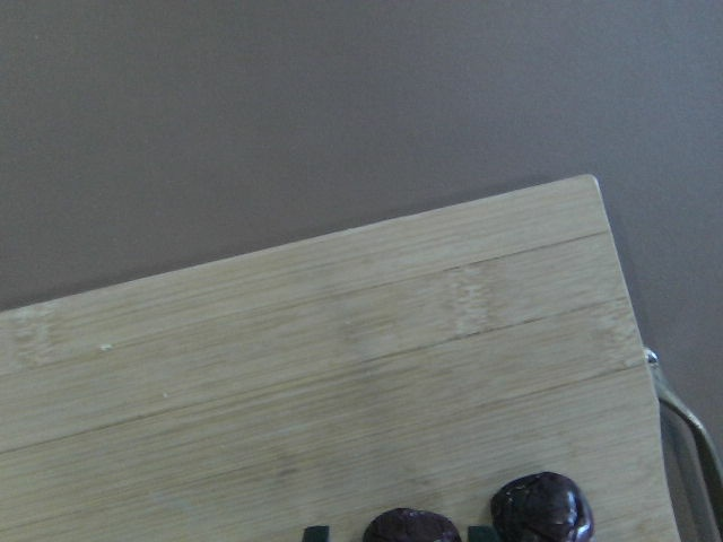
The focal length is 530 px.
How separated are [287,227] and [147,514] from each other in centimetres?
10.4

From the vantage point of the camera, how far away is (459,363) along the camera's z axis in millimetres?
176

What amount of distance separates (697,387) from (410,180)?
0.424 ft

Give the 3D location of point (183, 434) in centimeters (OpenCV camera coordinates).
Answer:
(-5.8, 5.2, 17.0)

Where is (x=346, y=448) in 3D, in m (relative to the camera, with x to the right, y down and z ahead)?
(-0.005, 0.057, 0.173)

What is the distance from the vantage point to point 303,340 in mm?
174

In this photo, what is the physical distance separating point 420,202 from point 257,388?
0.086 meters

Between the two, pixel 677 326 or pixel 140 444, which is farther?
pixel 677 326

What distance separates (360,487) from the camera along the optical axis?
0.566 feet

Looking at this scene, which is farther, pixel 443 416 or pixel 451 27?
pixel 451 27

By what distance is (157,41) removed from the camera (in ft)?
0.618

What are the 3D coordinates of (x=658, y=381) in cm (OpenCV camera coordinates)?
(10.6, 3.8, 18.8)

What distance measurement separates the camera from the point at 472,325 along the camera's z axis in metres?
0.177

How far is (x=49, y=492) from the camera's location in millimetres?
166

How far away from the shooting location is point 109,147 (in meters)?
0.184

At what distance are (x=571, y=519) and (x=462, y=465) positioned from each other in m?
0.036

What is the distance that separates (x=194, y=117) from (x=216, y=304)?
0.068 metres

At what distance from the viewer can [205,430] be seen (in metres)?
0.170

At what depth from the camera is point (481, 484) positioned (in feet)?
0.571

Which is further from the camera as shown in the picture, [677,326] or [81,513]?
[677,326]

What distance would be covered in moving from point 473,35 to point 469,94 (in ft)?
0.075
